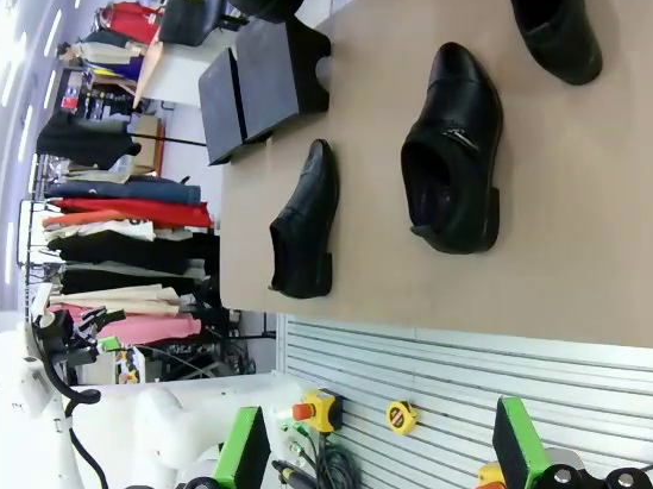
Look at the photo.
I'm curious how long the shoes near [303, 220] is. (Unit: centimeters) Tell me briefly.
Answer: Along its longest axis, the shoes near [303, 220] measure 26.1 cm.
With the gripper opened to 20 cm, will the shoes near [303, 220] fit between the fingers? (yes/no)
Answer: yes
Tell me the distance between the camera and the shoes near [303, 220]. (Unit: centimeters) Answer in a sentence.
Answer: Along the camera's viewing axis, the shoes near [303, 220] are 67.7 cm out.
